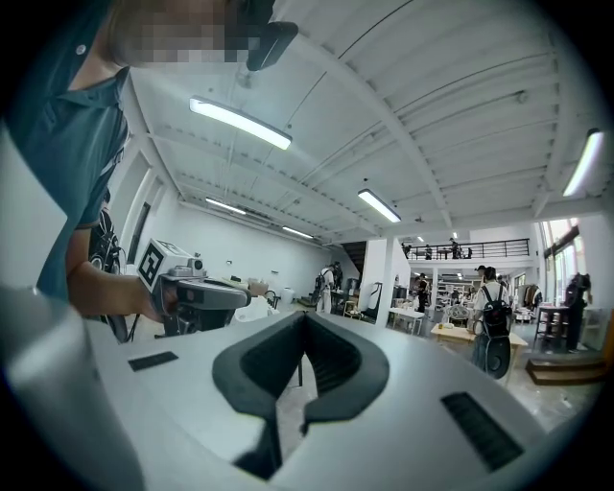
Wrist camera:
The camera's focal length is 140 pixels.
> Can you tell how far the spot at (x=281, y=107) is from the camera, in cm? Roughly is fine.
About 118 cm.
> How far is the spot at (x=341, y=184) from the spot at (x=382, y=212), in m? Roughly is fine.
Around 0.86 m, point to point.
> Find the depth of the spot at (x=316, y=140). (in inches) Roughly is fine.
Estimated at 62 in.
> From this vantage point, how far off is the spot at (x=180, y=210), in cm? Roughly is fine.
Approximately 370 cm.
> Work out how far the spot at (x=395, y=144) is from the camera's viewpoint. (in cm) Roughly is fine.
Estimated at 132 cm.
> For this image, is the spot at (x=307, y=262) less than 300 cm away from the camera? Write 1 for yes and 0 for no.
0
